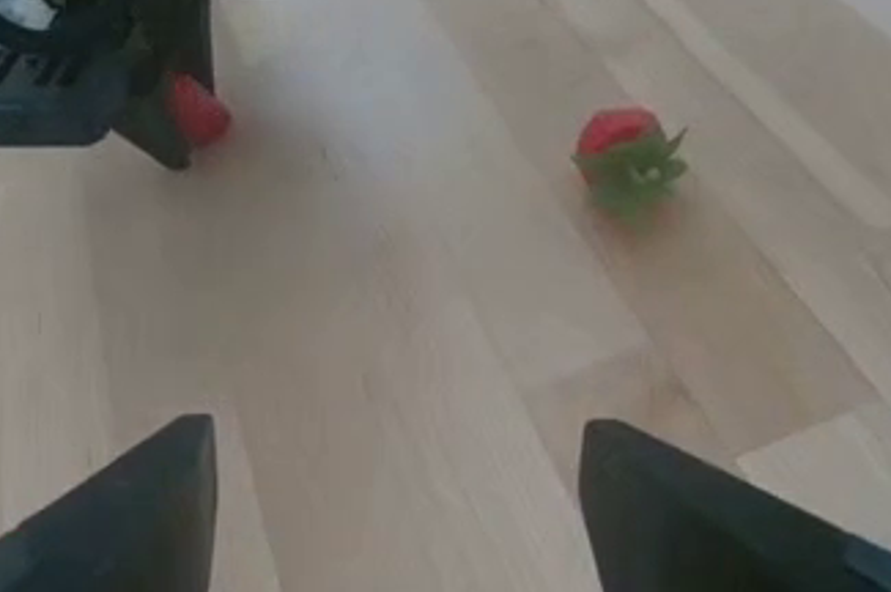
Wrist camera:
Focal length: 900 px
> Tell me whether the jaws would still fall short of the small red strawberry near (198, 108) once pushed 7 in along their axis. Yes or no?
yes
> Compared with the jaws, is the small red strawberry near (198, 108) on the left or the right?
left
